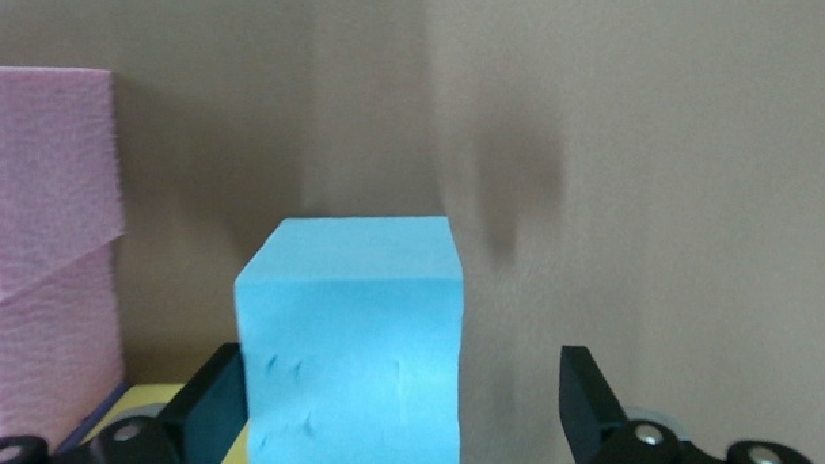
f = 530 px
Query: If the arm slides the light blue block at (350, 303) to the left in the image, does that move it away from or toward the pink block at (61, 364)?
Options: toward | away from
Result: toward
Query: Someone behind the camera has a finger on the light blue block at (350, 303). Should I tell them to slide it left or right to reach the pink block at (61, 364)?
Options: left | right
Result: left
